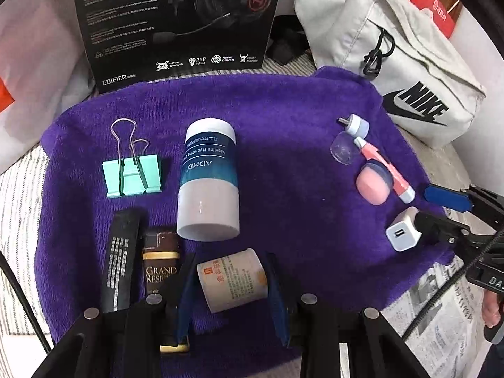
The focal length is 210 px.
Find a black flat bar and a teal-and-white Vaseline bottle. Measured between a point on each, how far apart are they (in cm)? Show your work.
Black flat bar: pixel (119, 258), depth ~ 11.4 cm
Teal-and-white Vaseline bottle: pixel (207, 178), depth ~ 11.5 cm
Difference in the image plane ~ 7.2 cm
Depth difference = 11.5 - 11.4 = 0.1 cm
Total distance = sqrt(difference in the image plane**2 + depth difference**2) = sqrt(7.2**2 + 0.1**2) = 7.2 cm
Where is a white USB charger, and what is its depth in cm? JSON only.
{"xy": [402, 232], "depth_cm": 13.6}
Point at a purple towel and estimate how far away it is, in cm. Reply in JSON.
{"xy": [268, 109], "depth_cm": 19.0}
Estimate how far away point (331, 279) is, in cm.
13.3
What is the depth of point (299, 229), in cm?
14.7
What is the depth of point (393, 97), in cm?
19.1
